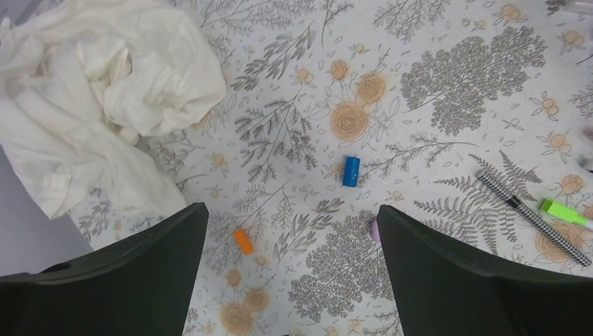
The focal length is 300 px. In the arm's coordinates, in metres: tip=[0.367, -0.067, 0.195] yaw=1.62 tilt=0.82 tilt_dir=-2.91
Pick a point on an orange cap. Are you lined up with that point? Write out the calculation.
Orange cap: at (240, 234)
Going straight down, the gripper lands at: (328, 176)
Offset right in the image: about -0.105 m
Offset up in the image: about -0.072 m
Image right, in the arm's axes = (cos(yaw), sin(yaw)) = (cos(1.62), sin(1.62)) = (-0.049, 0.999)
Image up, in the arm's axes = (-sin(yaw), cos(yaw)) = (-0.999, -0.049)
Move = offset right * image right + offset up * image up = -0.105 * (-0.049, 0.999) + (-0.072) * (-0.999, -0.049) = (0.077, -0.101) m
Goal = tip + move = (0.367, -0.067) + (0.077, -0.101) = (0.444, -0.168) m
Distance to move = sqrt(0.077^2 + (-0.101)^2) = 0.127 m
Lined up (within 0.02 m)? 0.127 >= 0.02, so no
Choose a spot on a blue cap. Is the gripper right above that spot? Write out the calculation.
Blue cap: at (352, 161)
Going straight down, the gripper lands at: (328, 176)
Offset right in the image: about 0.026 m
Offset up in the image: about 0.018 m
Image right, in the arm's axes = (cos(yaw), sin(yaw)) = (cos(1.62), sin(1.62)) = (-0.049, 0.999)
Image up, in the arm's axes = (-sin(yaw), cos(yaw)) = (-0.999, -0.049)
Move = offset right * image right + offset up * image up = 0.026 * (-0.049, 0.999) + 0.018 * (-0.999, -0.049) = (-0.019, 0.025) m
Goal = tip + move = (0.367, -0.067) + (-0.019, 0.025) = (0.348, -0.042) m
Distance to move = sqrt((-0.019)^2 + 0.025^2) = 0.031 m
Lined up (within 0.02 m)? 0.031 >= 0.02, so no
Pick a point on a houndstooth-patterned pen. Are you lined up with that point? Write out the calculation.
Houndstooth-patterned pen: at (487, 178)
Going straight down, the gripper lands at: (328, 176)
Offset right in the image: about 0.157 m
Offset up in the image: about 0.002 m
Image right, in the arm's axes = (cos(yaw), sin(yaw)) = (cos(1.62), sin(1.62)) = (-0.049, 0.999)
Image up, in the arm's axes = (-sin(yaw), cos(yaw)) = (-0.999, -0.049)
Move = offset right * image right + offset up * image up = 0.157 * (-0.049, 0.999) + 0.002 * (-0.999, -0.049) = (-0.010, 0.157) m
Goal = tip + move = (0.367, -0.067) + (-0.010, 0.157) = (0.357, 0.090) m
Distance to move = sqrt((-0.010)^2 + 0.157^2) = 0.157 m
Lined up (within 0.02 m)? 0.157 >= 0.02, so no
